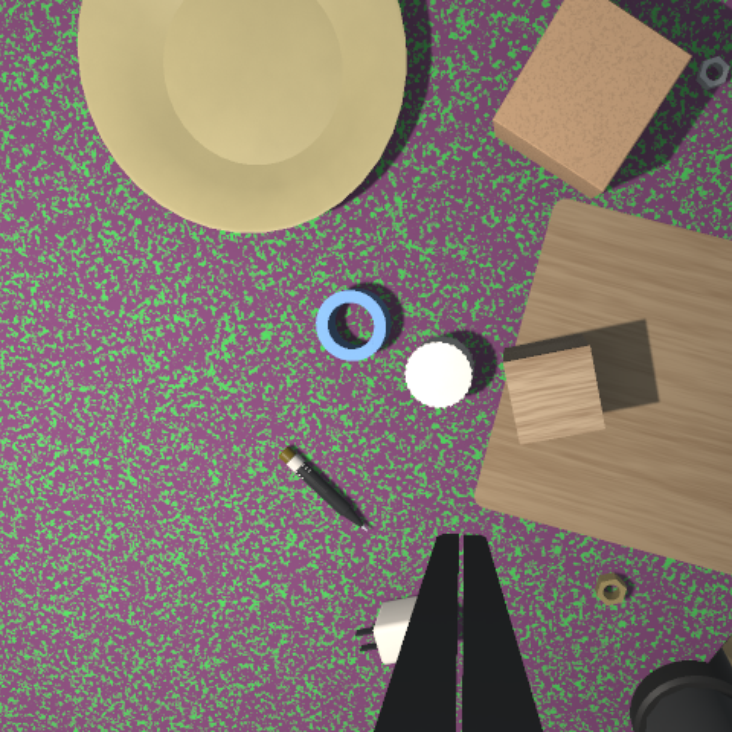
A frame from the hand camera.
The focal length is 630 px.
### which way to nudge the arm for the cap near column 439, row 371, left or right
left

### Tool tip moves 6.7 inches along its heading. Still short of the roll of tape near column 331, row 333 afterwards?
Yep.

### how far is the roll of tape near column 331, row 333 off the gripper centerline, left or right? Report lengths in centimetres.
9 to the left

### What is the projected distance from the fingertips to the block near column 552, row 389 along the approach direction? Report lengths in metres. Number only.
0.24

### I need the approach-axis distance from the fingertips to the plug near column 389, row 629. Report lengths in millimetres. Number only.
224

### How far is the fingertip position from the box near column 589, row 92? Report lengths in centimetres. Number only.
30

